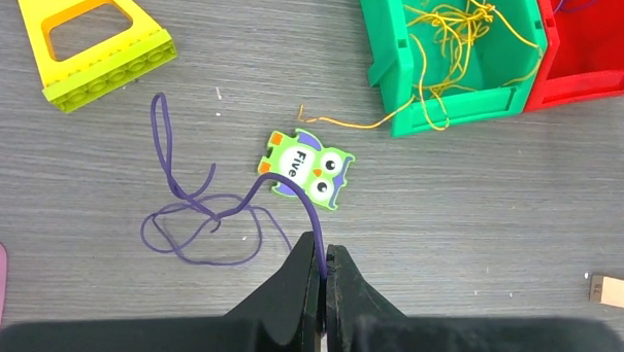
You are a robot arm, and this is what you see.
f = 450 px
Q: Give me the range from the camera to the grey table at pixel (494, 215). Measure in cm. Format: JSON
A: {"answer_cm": 39.1}
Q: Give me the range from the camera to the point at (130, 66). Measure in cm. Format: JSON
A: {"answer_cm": 34.0}
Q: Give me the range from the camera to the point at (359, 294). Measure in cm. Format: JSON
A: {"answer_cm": 9.2}
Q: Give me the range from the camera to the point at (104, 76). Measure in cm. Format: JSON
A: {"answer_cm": 33.8}
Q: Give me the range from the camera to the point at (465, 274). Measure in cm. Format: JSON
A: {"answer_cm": 37.9}
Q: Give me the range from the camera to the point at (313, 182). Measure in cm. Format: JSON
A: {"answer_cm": 35.2}
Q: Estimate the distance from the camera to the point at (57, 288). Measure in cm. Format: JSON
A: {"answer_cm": 33.0}
